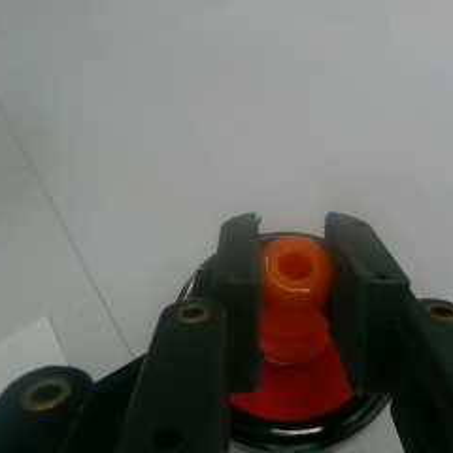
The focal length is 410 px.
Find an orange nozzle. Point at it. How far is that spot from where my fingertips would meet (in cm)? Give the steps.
Where the fingertips would meet: pixel (288, 250), depth ≈ 11.2 cm
Orange nozzle: pixel (297, 265), depth ≈ 9.6 cm
Ahead = object depth − fingertip depth = 9.6 − 11.2 = -1.6 cm
Right of the fingertips ≈ 0.1 cm
Down from the fingertips ≈ 0.3 cm
Distance = √(ahead² + right² + down²) = √((-1.6)² + 0.1² + 0.3²) = 1.6 cm
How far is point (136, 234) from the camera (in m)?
0.162
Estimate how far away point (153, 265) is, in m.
0.152
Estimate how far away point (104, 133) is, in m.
0.205
